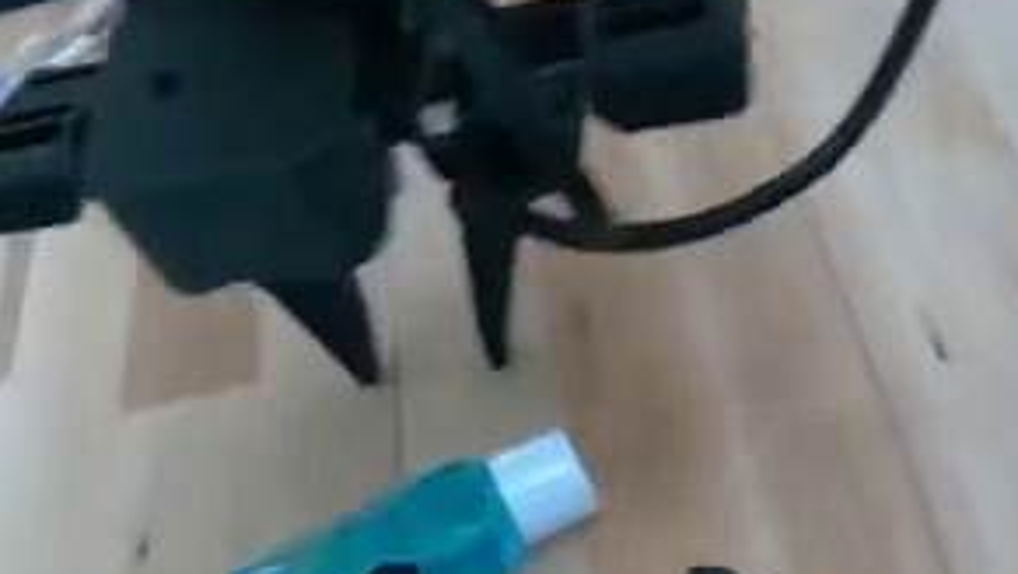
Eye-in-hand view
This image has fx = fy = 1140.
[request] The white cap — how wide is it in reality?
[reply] Something like 0.8 in.
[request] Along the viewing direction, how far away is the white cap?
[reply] Estimated at 10.7 in.
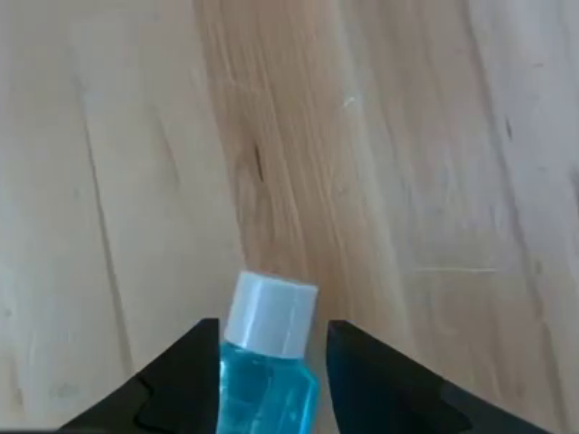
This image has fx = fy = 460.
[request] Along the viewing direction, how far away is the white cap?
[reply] Estimated at 4.8 in.
